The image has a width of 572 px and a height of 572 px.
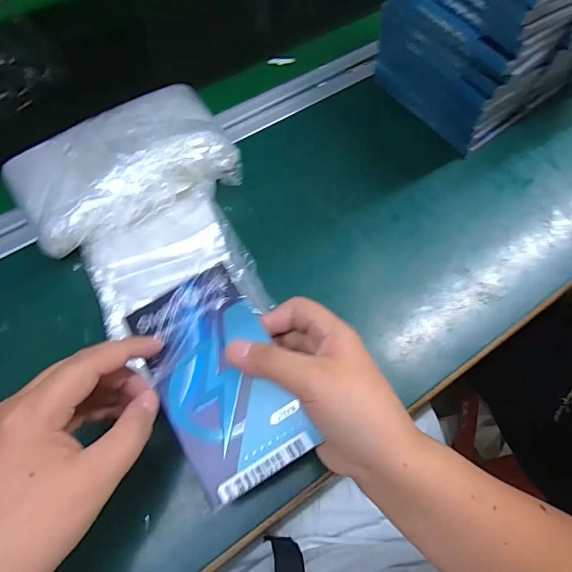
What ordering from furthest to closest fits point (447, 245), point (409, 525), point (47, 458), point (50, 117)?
point (50, 117), point (447, 245), point (409, 525), point (47, 458)

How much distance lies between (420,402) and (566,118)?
361mm

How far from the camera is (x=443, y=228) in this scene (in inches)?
15.33

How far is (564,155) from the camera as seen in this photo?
432 mm

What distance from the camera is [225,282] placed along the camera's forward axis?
0.282 meters

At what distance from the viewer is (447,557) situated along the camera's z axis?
9.79 inches

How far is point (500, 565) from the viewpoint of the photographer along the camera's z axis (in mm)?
237

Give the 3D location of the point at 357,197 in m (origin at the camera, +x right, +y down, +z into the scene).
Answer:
(0.067, -0.083, 0.397)

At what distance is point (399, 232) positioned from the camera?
38.4 centimetres

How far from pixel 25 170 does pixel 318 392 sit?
310 mm

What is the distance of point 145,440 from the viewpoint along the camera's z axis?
237 mm

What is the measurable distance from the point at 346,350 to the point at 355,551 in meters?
0.222

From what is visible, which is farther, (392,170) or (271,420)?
(392,170)

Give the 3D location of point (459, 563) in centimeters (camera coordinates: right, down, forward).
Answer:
(10.2, 16.3, 24.7)

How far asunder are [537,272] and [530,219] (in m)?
0.064

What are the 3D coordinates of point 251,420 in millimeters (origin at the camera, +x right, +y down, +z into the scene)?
(-21, 81, 255)

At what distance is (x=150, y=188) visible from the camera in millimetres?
356

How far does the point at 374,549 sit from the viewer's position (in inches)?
14.54

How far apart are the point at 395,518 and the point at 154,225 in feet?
0.944

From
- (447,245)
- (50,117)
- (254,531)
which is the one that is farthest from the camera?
(50,117)

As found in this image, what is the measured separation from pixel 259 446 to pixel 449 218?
10.70 inches

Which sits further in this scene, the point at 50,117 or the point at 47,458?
the point at 50,117

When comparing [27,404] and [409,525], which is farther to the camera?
[409,525]
